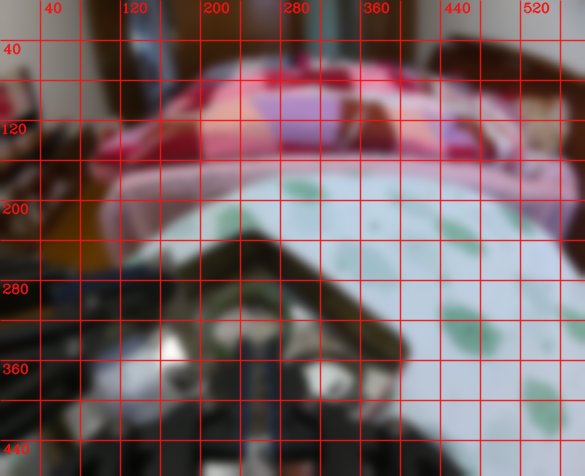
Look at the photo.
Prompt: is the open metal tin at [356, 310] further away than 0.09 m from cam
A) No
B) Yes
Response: B

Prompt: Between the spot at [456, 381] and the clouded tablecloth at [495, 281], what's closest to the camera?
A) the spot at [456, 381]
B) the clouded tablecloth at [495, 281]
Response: A

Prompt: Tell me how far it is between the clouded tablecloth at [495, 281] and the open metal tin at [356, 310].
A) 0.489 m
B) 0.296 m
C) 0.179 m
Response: C

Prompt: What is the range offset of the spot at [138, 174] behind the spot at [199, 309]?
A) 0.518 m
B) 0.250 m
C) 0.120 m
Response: A

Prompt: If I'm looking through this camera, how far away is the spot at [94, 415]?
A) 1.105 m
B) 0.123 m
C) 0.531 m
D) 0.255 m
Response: B

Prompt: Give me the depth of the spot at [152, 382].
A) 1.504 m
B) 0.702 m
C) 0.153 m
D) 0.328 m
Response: C

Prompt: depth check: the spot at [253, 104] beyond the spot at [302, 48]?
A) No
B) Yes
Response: A

